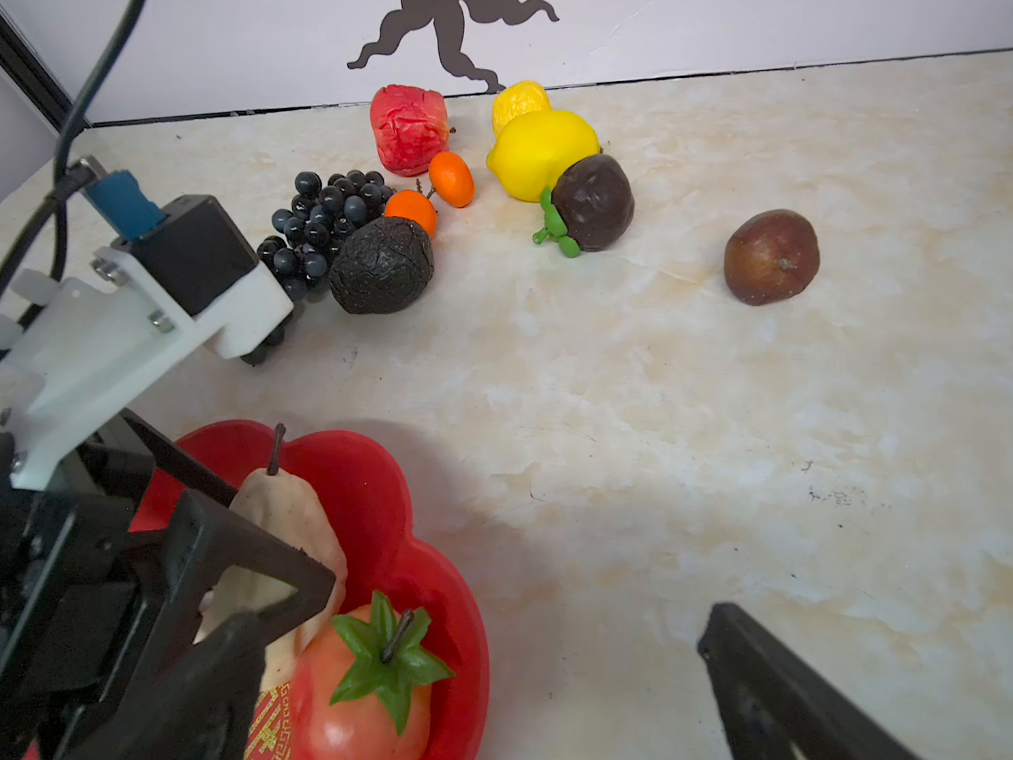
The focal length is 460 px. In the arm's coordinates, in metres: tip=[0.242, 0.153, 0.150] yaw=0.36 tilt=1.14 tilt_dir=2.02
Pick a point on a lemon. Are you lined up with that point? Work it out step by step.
Lemon: at (544, 141)
Spot straight below the gripper: (545, 705)
Error right in the picture: about 0.029 m
Error up in the picture: about 0.329 m
Picture right, in the arm's axes = (cos(yaw), sin(yaw)) = (cos(0.36), sin(0.36)) = (0.936, 0.352)
Picture up, in the arm's axes = (-sin(yaw), cos(yaw)) = (-0.352, 0.936)
Move = error right * picture right + error up * picture up = 0.029 * (0.936, 0.352) + 0.329 * (-0.352, 0.936) = (-0.089, 0.318) m
Goal = tip + move = (0.242, 0.153) + (-0.089, 0.318) = (0.153, 0.471) m
Length of the move = sqrt((-0.089)^2 + 0.318^2) = 0.330 m
Lined up (within 0.02 m)? 0.330 >= 0.02, so no
